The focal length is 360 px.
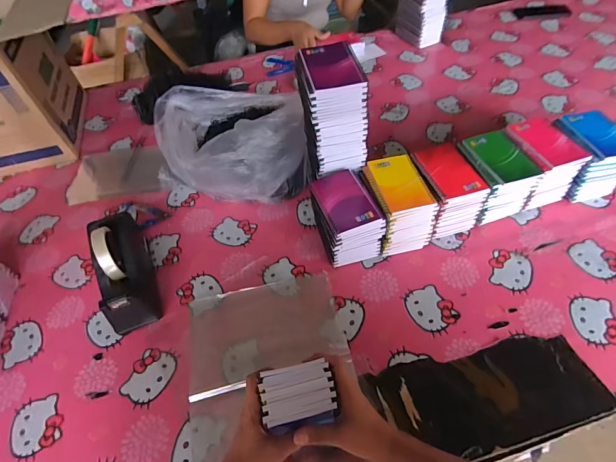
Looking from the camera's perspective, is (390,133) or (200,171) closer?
(200,171)

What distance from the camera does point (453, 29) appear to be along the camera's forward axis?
3.963 feet

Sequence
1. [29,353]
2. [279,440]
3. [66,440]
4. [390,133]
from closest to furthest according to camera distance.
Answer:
[279,440] → [66,440] → [29,353] → [390,133]

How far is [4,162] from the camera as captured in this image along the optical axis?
3.024 ft

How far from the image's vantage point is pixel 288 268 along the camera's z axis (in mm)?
682

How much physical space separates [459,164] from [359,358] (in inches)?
15.56

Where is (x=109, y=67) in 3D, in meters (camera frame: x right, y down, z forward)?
(-1.154, -0.953, 2.091)

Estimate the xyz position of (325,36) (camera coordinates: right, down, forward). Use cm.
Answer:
(5.4, -61.5, 113.2)

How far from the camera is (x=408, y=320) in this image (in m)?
0.604

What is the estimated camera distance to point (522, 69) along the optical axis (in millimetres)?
1068

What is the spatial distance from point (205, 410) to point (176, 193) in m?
0.492

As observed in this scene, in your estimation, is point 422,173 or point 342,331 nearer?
point 342,331

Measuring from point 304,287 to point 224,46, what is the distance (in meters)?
2.261

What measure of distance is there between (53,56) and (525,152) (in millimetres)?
1182

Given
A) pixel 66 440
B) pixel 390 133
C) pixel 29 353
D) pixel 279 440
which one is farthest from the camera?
pixel 390 133

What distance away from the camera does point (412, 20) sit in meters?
1.163

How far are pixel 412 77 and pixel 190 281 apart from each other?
0.855 meters

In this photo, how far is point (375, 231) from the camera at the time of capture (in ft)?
2.020

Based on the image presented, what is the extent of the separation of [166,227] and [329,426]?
53.7cm

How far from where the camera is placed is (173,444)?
516mm

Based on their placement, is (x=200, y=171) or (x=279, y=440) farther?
(x=200, y=171)

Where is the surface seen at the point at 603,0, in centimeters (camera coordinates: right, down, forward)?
(110.8, -86.3, 134.6)

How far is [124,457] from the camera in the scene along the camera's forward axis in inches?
19.97
